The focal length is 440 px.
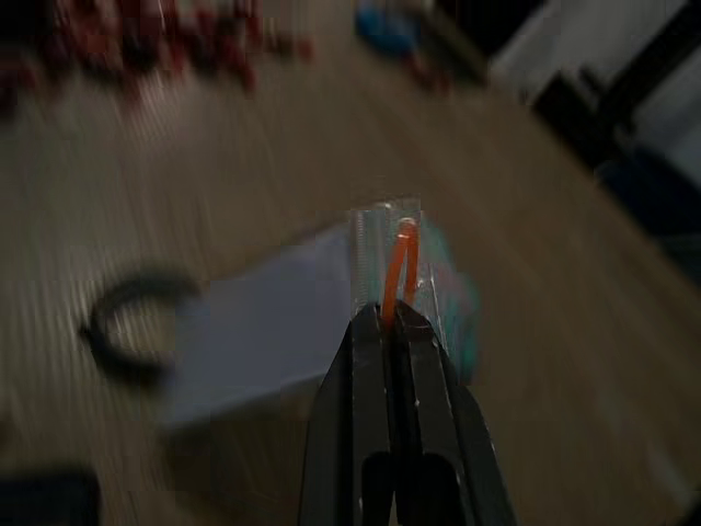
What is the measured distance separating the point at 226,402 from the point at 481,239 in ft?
0.804

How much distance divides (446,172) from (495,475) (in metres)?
0.346

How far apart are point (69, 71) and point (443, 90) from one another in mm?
355

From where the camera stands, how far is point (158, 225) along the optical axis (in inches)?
9.17

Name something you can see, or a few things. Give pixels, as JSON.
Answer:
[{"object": "clear tag", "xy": [383, 247]}, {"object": "teal plush", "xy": [460, 312]}]

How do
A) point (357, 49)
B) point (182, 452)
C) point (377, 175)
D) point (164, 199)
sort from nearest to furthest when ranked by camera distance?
1. point (182, 452)
2. point (164, 199)
3. point (377, 175)
4. point (357, 49)

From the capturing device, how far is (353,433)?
0.228 feet

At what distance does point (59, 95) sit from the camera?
257mm

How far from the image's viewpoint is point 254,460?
0.181m

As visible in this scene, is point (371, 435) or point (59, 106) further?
point (59, 106)

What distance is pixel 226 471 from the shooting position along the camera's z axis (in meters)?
0.175

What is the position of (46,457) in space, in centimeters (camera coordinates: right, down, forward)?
(-10.7, 6.7, 15.5)

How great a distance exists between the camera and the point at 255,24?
1.303 feet

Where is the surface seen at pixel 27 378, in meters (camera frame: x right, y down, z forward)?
(-0.122, 0.043, 0.166)

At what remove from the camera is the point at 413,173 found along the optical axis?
365 mm

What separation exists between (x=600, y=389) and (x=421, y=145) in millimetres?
240

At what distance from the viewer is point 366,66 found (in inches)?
17.55

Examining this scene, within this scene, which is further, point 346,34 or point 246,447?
point 346,34
